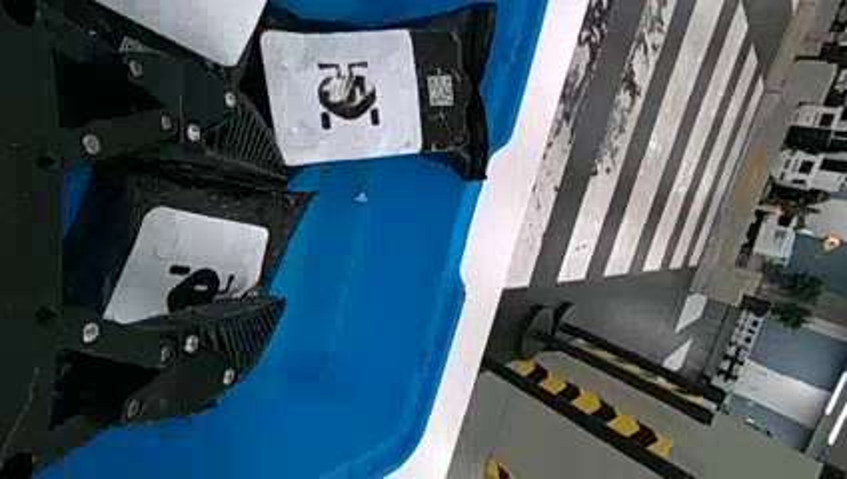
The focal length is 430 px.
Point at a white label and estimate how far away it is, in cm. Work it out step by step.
Location: (340, 74)
Edge pixels: (271, 100), (416, 84)
Span in pixels = sqrt((416 - 271)^2 + (100 - 84)^2) = 146 px
True span: about 6.5 cm
Distance = focal length * true span / span in pixels = 430 * 6.5 / 146 = 19.1 cm
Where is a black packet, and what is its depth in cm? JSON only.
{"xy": [454, 34], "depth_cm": 21.2}
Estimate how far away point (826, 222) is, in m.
8.714
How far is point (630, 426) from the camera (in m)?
2.032
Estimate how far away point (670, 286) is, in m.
4.706
